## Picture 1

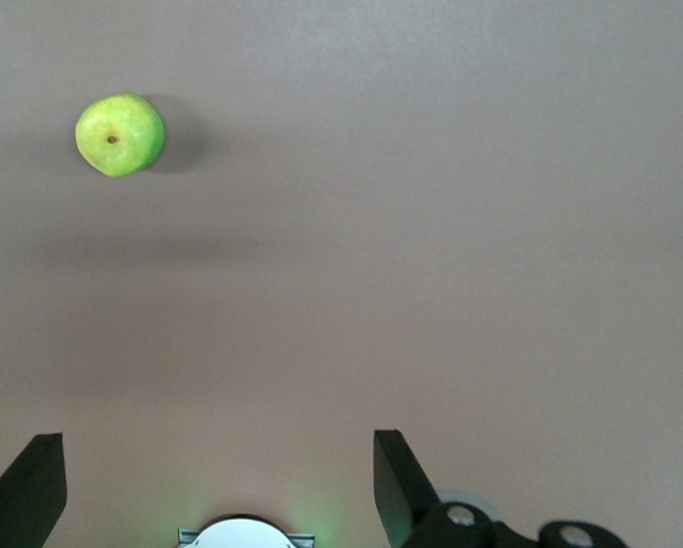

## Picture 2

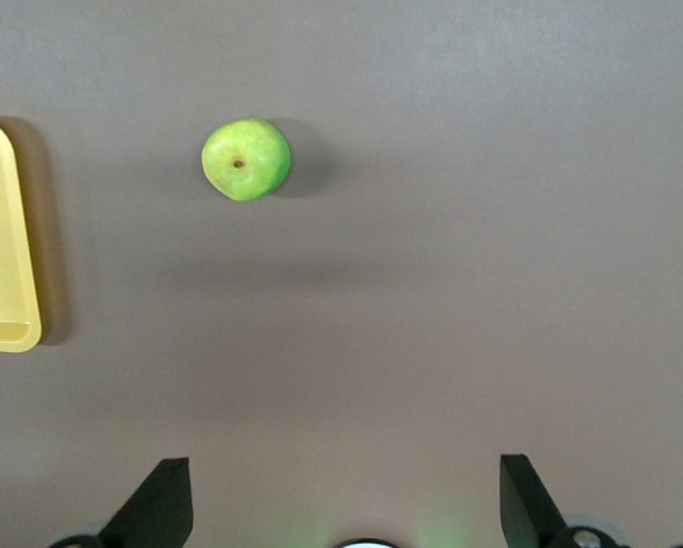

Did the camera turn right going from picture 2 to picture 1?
yes

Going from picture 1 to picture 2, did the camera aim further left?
yes

